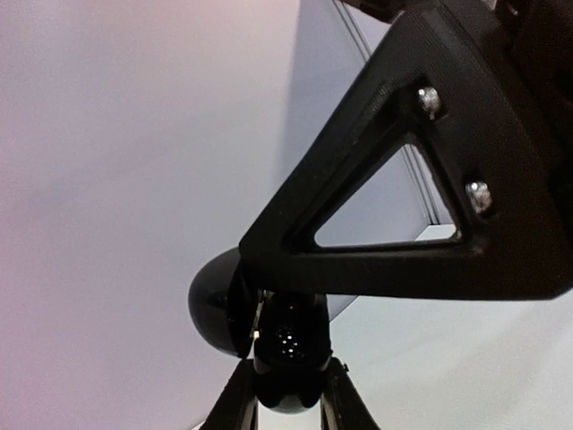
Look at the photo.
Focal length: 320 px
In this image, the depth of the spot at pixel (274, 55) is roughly 678 mm.
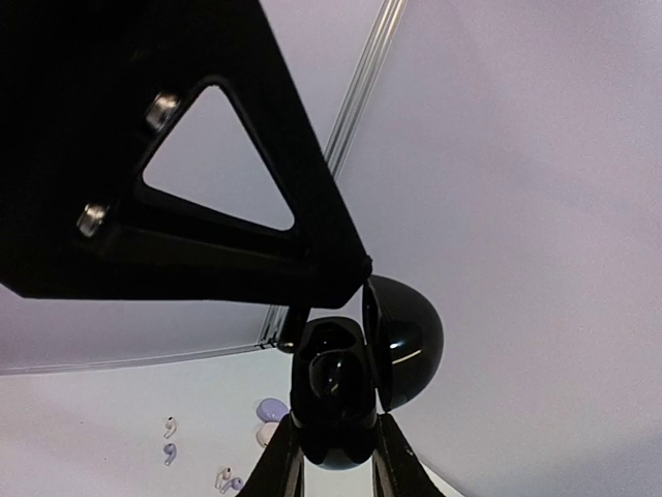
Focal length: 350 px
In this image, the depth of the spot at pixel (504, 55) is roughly 463 mm.
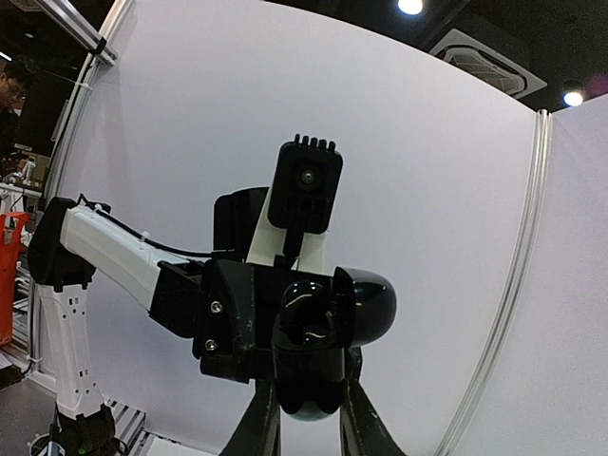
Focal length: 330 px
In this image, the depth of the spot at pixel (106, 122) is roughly 547 mm.
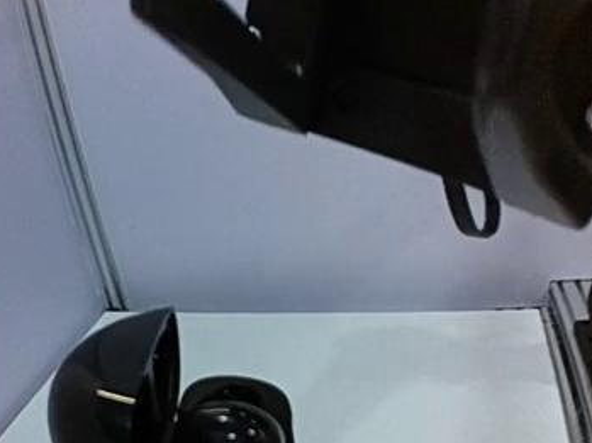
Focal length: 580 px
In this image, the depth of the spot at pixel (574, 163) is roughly 100 mm.
